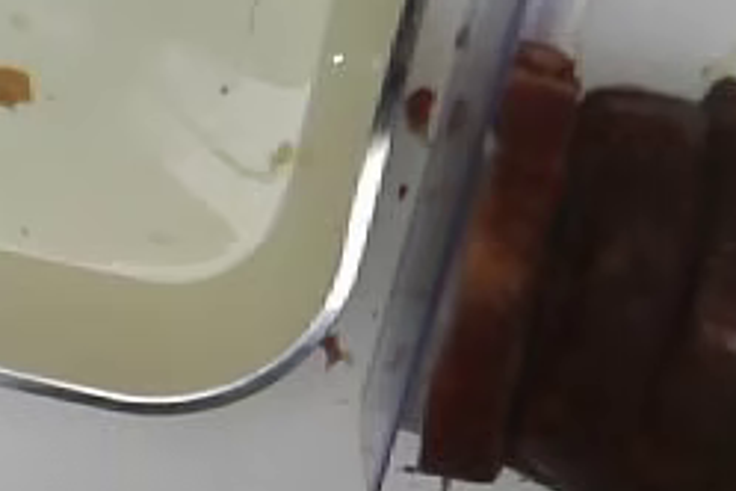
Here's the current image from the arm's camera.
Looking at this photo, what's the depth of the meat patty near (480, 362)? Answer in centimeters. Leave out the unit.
15.9
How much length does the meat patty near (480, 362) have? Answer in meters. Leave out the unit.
0.053
